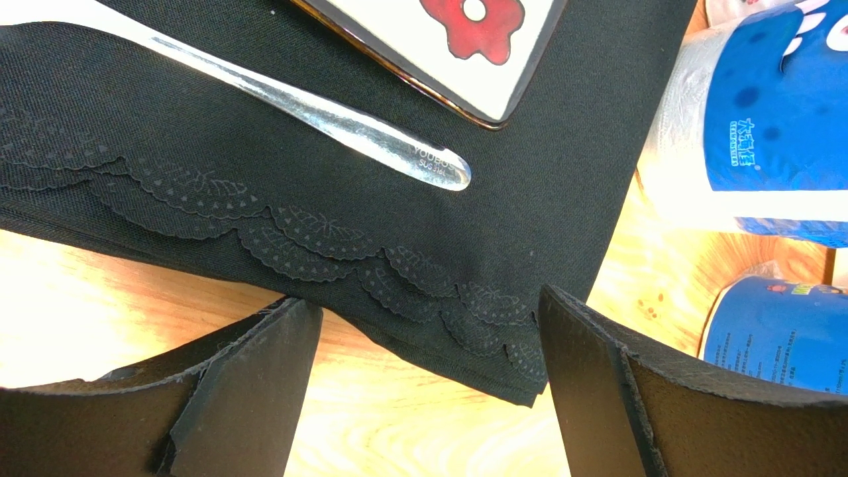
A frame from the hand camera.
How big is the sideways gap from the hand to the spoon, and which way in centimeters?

left by 1.4cm

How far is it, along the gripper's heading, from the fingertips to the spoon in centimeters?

roughly 4.3cm

